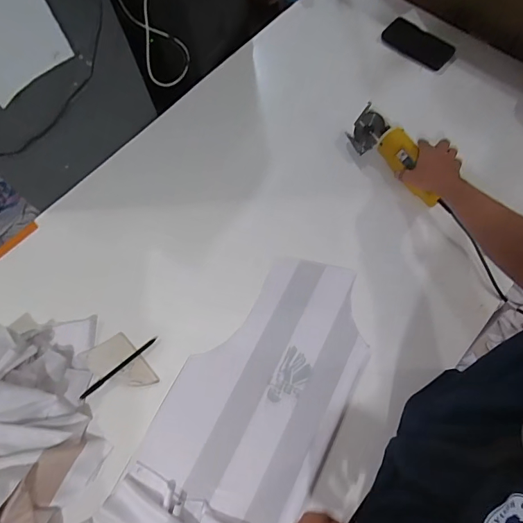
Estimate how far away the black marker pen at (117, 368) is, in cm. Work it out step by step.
Edges: (79, 399), (156, 337)
Physical size across the view ≈ 16.7 cm
Size in pixels = √((156 − 79)² + (399 − 337)²) = 99 px
Focal length ≈ 390 px
Distance = focal length × physical size ÷ size in pixels = 390 × 16.7 ÷ 99 = 65.8 cm
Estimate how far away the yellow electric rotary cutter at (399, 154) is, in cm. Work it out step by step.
Edges: (352, 132), (439, 200)
Physical size across the view ≈ 21.6 cm
Size in pixels = √((439 − 352)² + (200 − 132)²) = 110 px
Distance = focal length × physical size ÷ size in pixels = 390 × 21.6 ÷ 110 = 76.6 cm
